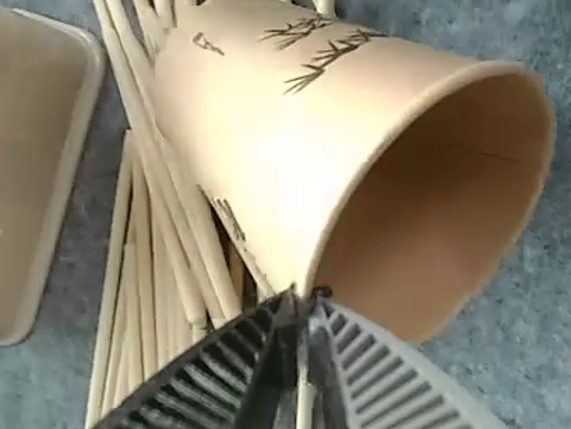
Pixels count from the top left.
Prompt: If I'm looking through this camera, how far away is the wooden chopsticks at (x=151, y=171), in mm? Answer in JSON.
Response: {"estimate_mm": 243}

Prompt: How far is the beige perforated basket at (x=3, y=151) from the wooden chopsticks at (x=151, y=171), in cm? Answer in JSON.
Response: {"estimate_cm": 5.6}

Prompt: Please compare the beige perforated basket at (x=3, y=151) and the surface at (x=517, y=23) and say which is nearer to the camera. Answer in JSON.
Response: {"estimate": "surface at (x=517, y=23)"}

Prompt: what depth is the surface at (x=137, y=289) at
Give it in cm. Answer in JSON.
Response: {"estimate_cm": 25.1}

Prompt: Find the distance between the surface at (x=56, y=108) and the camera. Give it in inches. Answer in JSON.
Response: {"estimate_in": 10.2}

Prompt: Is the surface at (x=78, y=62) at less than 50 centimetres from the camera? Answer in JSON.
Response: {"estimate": true}

